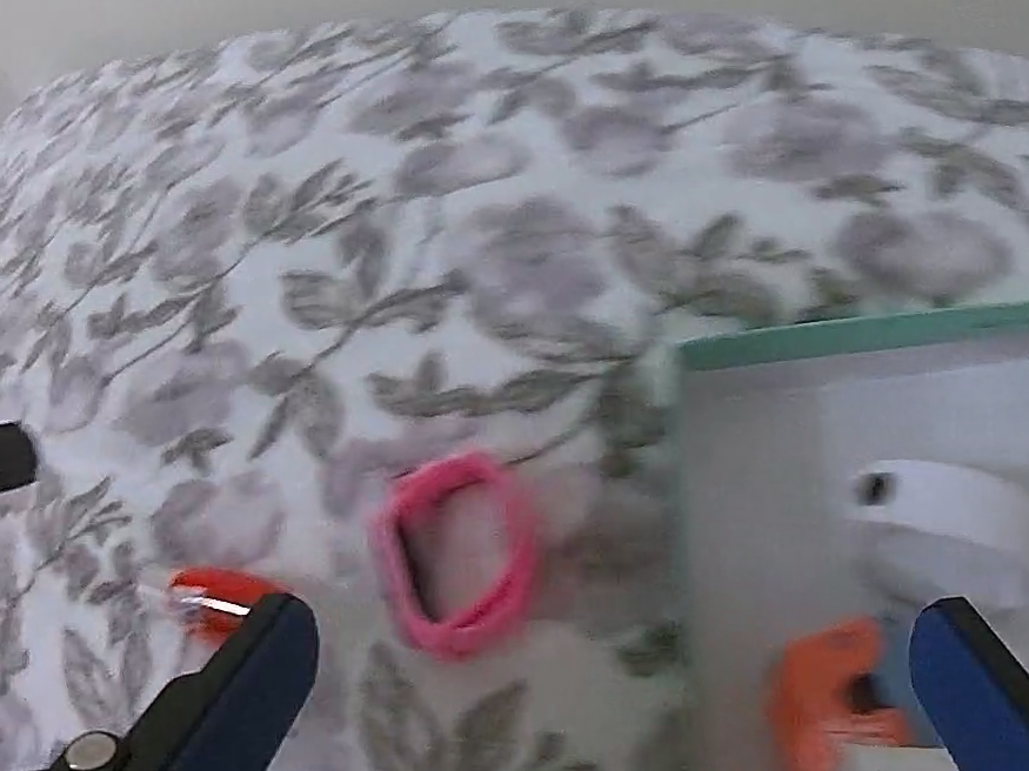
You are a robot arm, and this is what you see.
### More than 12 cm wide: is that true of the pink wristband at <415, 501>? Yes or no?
no

